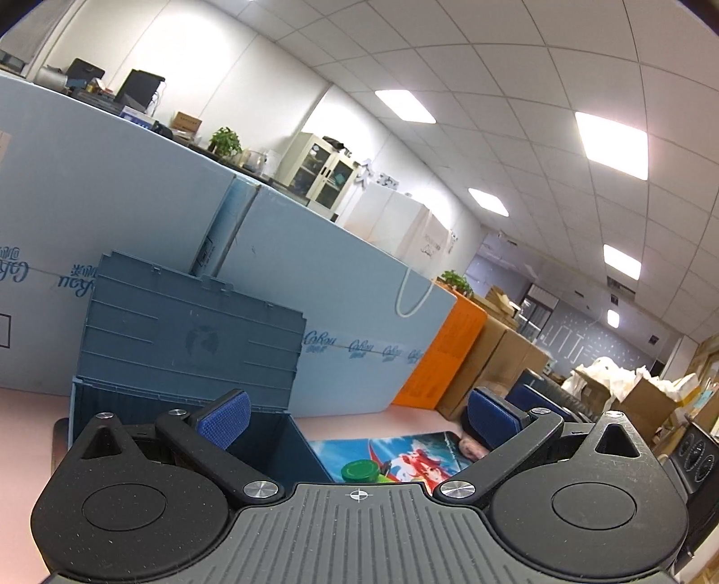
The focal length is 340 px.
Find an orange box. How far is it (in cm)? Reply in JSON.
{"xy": [435, 372], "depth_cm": 75.4}
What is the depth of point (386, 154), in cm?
441.4
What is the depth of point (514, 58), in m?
1.568
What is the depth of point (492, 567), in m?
0.039
